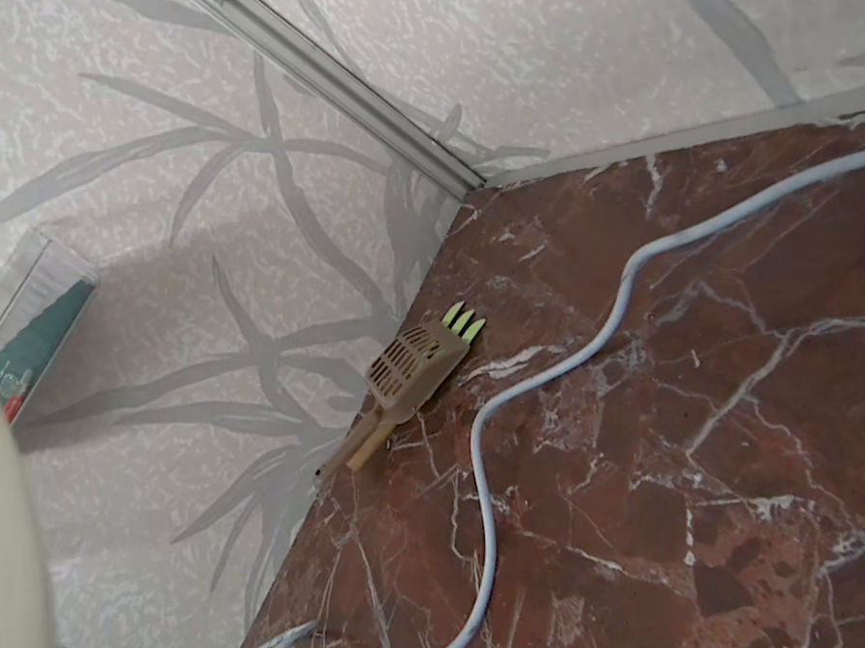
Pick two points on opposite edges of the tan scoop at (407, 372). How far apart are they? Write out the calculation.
Actual span ~ 18.8 cm
Endpoints: (336, 459), (461, 308)
Span in pixels = sqrt((461 - 336)**2 + (459 - 308)**2) = 196 px
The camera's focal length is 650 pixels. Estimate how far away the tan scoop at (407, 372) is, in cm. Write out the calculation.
Distance = focal length * actual span / span in pixels = 650 * 18.8 / 196 = 62.3 cm
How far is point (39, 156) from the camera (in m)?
0.663
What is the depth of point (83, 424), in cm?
69.3
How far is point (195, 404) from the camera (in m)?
0.731
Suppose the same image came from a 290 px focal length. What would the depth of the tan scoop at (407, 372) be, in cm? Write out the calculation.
Distance = focal length * actual span / span in pixels = 290 * 18.8 / 196 = 27.8 cm
